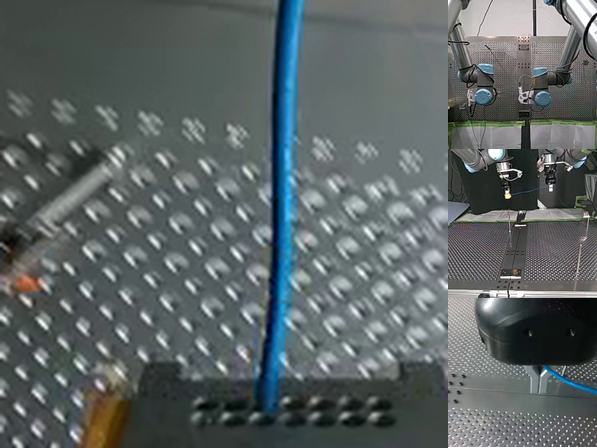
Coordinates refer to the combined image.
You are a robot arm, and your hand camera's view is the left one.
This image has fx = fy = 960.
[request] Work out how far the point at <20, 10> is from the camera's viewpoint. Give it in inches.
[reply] Close to 17.3 in.
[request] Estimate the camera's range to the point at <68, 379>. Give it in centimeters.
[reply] It's about 48.6 cm away.
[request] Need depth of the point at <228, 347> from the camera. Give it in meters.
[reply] 0.469 m.
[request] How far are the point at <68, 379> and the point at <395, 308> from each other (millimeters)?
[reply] Somewhere around 167 mm.
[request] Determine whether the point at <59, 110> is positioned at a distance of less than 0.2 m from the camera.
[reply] No
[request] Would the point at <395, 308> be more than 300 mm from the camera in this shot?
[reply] Yes
